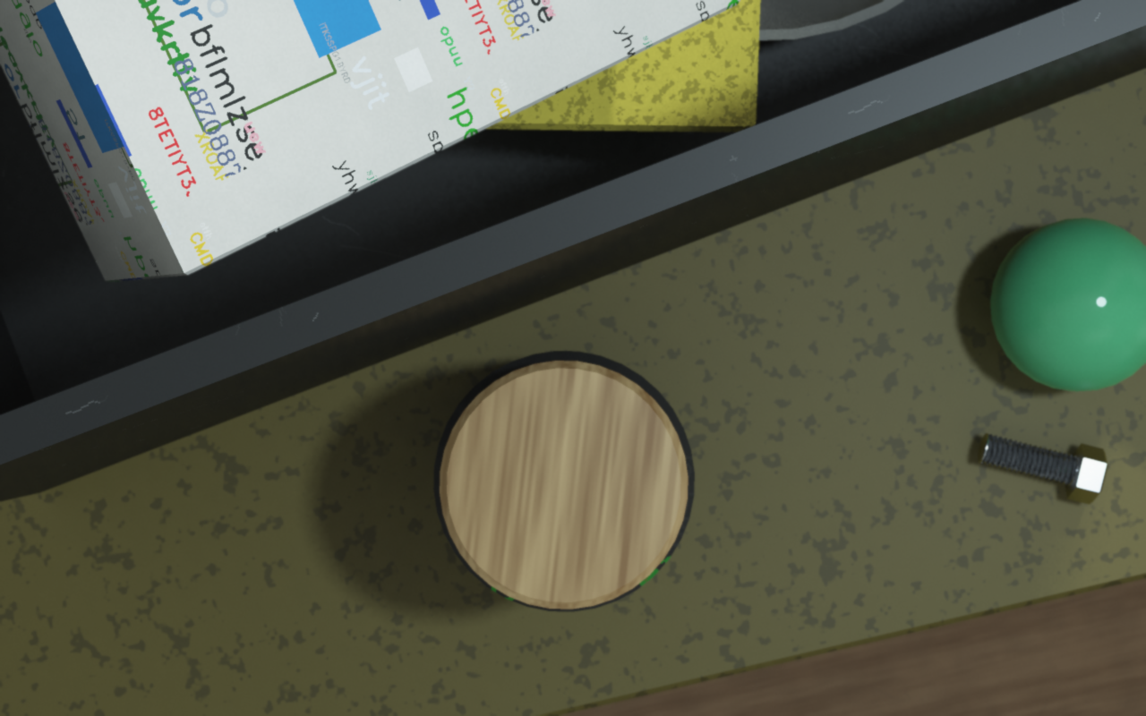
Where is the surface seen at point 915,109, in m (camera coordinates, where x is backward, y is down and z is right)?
(-0.428, -0.052, 0.072)

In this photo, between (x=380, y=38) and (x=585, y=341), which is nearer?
(x=380, y=38)

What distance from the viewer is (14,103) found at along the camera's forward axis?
0.645 metres

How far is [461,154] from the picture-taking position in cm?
64.5

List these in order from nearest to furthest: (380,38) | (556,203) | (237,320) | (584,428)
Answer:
(556,203)
(380,38)
(584,428)
(237,320)

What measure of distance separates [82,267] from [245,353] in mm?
235

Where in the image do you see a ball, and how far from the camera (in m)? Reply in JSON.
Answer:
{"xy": [1073, 304], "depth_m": 0.596}

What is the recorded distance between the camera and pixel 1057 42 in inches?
16.84

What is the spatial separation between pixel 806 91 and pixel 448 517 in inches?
7.76

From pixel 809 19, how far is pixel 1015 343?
11.5cm

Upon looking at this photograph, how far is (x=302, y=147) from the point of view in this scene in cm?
45.1

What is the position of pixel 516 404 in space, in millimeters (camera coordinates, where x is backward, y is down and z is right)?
(-537, 12, -15)

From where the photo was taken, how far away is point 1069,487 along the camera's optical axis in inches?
25.20

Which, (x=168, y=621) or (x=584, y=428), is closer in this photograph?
(x=584, y=428)

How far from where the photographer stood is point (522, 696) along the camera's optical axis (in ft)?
2.121

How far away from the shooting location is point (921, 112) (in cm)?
43.2

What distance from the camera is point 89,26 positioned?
429 mm

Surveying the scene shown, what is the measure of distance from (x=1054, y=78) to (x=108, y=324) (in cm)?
30.7
